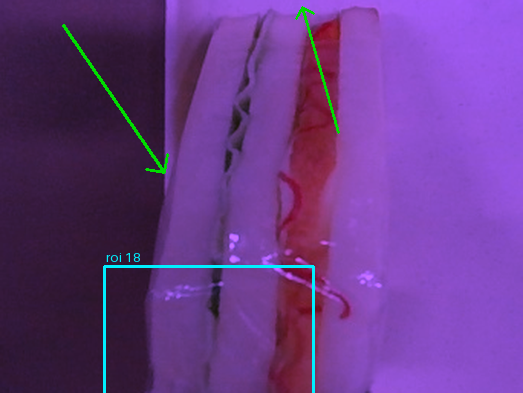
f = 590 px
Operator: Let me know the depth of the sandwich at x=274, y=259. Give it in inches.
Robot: 4.8 in
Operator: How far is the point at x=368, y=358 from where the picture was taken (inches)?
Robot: 4.7 in
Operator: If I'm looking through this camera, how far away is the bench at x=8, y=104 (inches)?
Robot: 7.7 in
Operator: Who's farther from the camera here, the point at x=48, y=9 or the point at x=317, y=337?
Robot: The point at x=48, y=9
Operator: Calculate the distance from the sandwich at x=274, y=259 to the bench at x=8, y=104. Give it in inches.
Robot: 4.6 in
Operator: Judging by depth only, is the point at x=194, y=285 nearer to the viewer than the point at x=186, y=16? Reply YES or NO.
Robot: YES
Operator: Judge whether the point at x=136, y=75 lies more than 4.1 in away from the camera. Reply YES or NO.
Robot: YES
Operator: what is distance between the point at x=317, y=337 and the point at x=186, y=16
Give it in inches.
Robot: 4.2 in
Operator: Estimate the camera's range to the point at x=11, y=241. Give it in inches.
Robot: 8.1 in
